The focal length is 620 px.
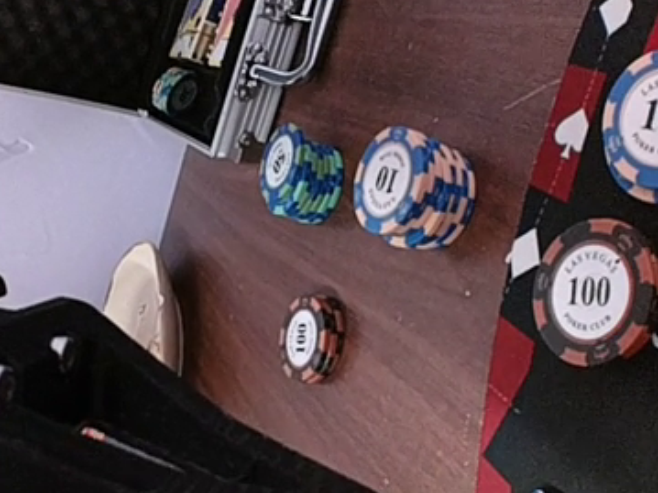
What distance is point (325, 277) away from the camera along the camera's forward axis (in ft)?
0.977

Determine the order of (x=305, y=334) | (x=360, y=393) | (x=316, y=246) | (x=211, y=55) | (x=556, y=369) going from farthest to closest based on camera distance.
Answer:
(x=211, y=55)
(x=316, y=246)
(x=305, y=334)
(x=360, y=393)
(x=556, y=369)

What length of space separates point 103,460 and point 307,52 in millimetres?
299

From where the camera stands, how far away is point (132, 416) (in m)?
0.108

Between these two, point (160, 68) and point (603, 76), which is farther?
point (160, 68)

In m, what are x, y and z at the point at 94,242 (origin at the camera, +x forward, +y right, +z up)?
(0.572, -0.226, 0.005)

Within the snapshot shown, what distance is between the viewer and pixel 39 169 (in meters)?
0.528

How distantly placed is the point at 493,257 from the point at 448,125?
61mm

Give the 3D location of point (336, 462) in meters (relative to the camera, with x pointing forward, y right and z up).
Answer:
(0.262, 0.004, -0.094)

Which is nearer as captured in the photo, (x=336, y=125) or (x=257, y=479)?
(x=257, y=479)

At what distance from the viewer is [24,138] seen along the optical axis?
0.513 meters

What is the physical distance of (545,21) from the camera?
20.3cm

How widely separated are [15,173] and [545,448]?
509mm

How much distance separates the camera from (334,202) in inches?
11.77

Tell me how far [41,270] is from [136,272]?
0.453 feet

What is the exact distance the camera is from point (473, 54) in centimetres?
23.3

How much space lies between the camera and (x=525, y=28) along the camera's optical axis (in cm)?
21.1

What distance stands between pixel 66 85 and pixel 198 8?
0.445 feet

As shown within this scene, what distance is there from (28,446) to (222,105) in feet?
1.023

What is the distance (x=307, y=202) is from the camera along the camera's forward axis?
0.295 metres

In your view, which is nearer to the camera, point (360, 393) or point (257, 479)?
point (257, 479)

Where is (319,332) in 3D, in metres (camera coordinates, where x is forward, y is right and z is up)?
(0.275, -0.004, -0.038)

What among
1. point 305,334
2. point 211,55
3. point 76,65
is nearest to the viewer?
point 305,334
